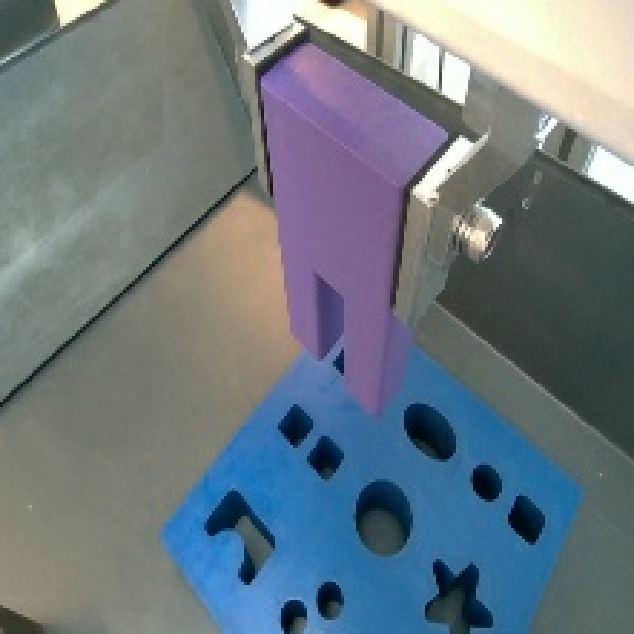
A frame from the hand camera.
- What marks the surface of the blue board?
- Cut-out holes of various shapes
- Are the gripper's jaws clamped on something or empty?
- The jaws are clamped on something.
- What's the 3D distance the surface at column 133, row 196 to the block at column 337, row 228? Measure in mm. Return JSON.
- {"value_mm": 440}
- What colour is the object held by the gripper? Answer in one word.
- Purple
- the depth at the surface at column 98, row 509? Measure in mm. Return JSON.
- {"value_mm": 392}
- What distance is the surface at column 110, row 569 from the camera at? Measure in mm. Return JSON.
- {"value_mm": 369}
- How far is the block at column 337, row 228 from where the picture was taken? Measure in mm. Return JSON.
- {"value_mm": 137}
